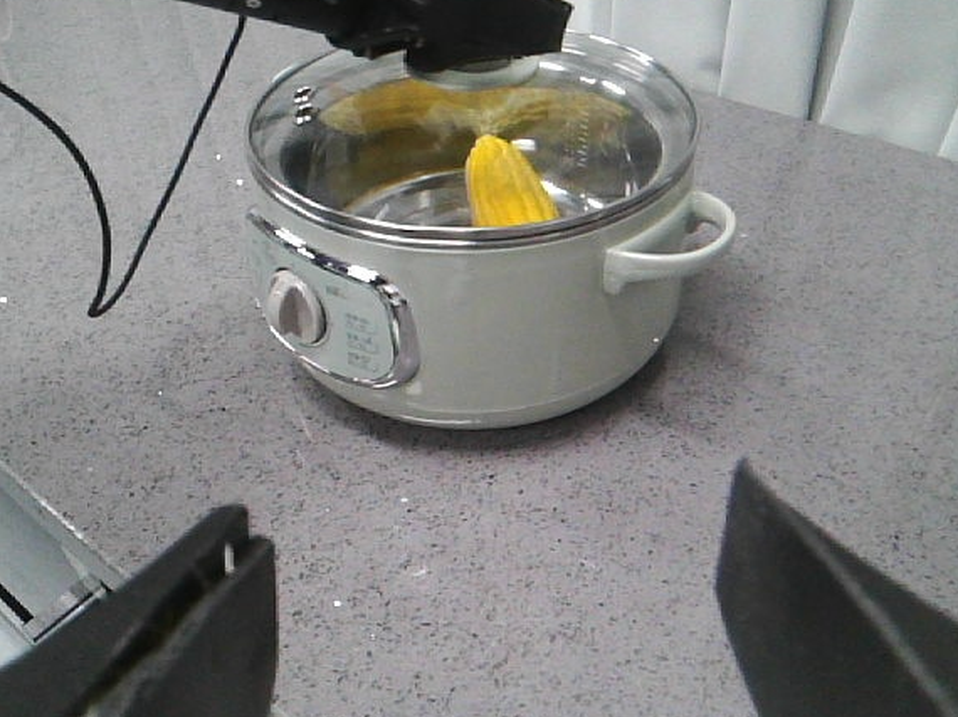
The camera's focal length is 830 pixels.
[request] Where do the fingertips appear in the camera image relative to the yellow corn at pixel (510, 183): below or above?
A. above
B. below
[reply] B
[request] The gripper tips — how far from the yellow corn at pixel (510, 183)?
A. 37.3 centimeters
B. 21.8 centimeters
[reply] A
